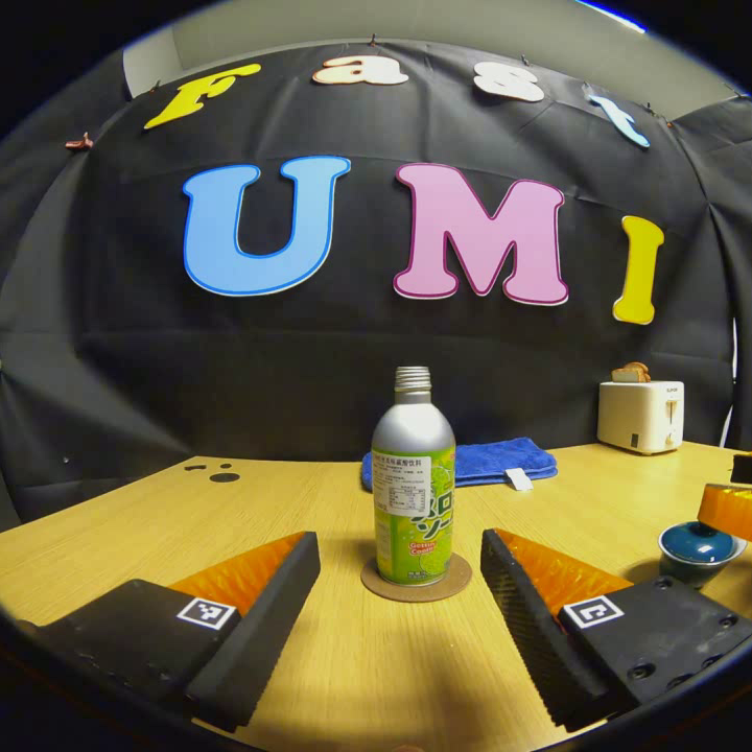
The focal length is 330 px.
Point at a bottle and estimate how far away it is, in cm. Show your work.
Location: (412, 437)
Endpoints: (372, 476), (454, 476)
Span in the image = 454 - 372 = 82 px
True span ≈ 5.7 cm
Depth = focal length · true span / span in the image = 330 · 5.7 / 82 = 22.9 cm
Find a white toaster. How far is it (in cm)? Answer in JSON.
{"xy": [638, 405], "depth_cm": 54.4}
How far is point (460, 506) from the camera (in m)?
0.415
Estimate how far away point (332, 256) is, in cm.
52.2
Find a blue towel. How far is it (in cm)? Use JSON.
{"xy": [486, 461], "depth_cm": 54.3}
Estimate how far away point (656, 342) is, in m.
0.626
